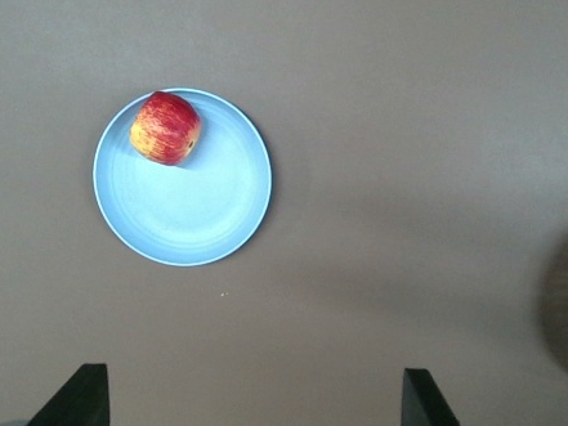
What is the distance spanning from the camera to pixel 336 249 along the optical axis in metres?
0.597

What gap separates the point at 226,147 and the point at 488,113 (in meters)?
0.304

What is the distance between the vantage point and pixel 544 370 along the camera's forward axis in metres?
0.619

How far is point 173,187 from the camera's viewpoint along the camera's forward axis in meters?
0.581

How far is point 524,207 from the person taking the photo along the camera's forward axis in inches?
23.09

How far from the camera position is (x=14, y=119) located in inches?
22.66

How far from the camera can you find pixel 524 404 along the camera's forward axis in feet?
2.059

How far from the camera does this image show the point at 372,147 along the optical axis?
0.577m

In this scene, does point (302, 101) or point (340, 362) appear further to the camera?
point (340, 362)

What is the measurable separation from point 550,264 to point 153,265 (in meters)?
0.479

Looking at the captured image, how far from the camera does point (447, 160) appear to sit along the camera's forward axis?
579mm

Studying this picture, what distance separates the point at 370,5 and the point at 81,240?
0.431 m

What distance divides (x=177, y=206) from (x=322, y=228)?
173mm

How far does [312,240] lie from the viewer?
0.596m

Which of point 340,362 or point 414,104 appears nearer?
point 414,104

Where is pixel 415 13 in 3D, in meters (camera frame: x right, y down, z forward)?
(0.147, -0.223, 0.552)

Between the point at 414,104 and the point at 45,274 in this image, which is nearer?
the point at 414,104

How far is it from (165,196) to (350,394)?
1.103 ft

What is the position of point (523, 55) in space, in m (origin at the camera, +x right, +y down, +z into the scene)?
(0.271, -0.178, 0.558)

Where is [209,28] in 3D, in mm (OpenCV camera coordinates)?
(-84, -207, 557)

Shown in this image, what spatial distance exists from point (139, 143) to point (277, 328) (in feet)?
0.904
